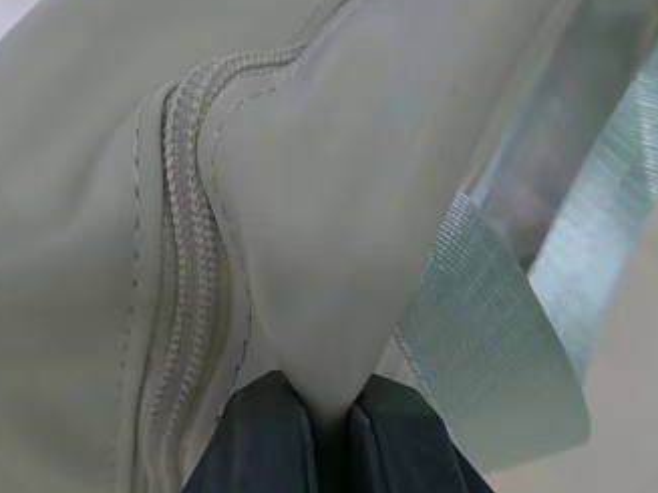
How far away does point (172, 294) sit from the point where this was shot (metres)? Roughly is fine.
0.10 m.
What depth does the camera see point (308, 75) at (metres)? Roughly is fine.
Roughly 0.10 m.
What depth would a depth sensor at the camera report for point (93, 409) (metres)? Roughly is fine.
The depth is 0.11 m.
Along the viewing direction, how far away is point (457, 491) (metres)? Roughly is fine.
It's roughly 0.07 m from the lens.
